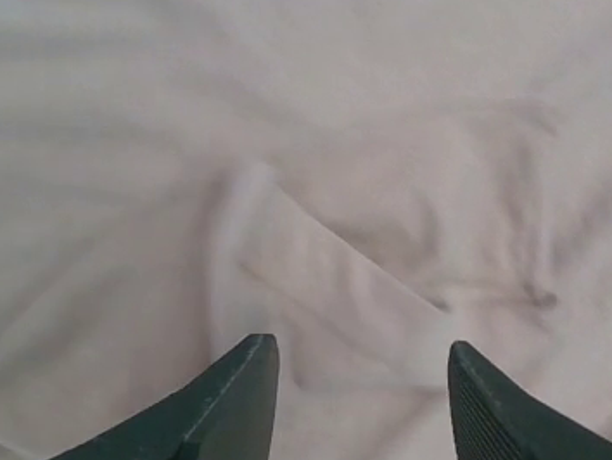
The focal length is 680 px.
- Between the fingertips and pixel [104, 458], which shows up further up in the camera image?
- The fingertips
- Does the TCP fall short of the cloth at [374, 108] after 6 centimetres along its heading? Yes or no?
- Yes
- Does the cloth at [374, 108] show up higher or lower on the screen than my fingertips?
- Higher
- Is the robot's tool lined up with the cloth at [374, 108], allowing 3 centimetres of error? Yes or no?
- Yes
